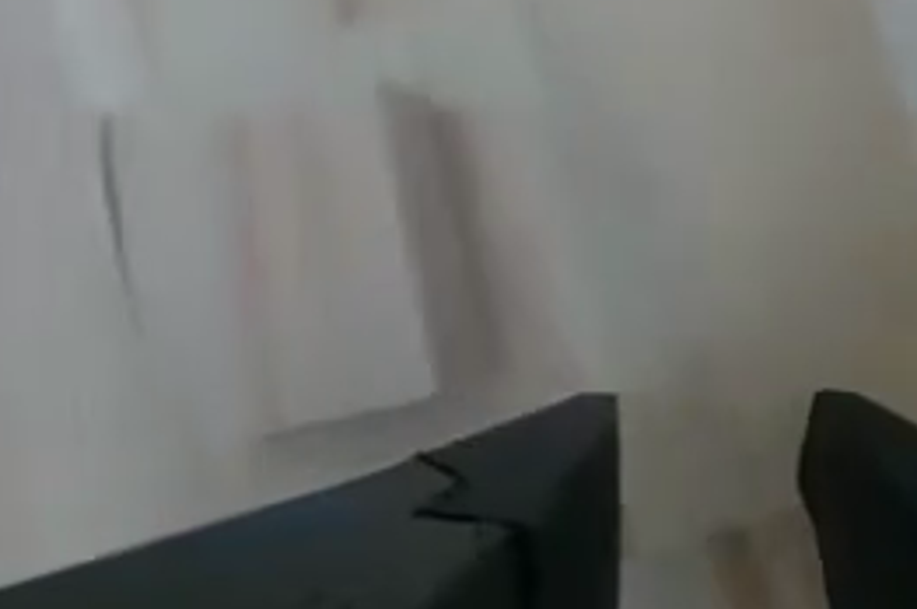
**Roughly how long would you say the pale wooden block near (330, 295) is? Reply in plain English.**
In real life, the pale wooden block near (330, 295) is about 3.4cm long.

**depth of the pale wooden block near (330, 295)
Reply in plain English.**
Measured from the camera, the pale wooden block near (330, 295) is 12.3cm away.

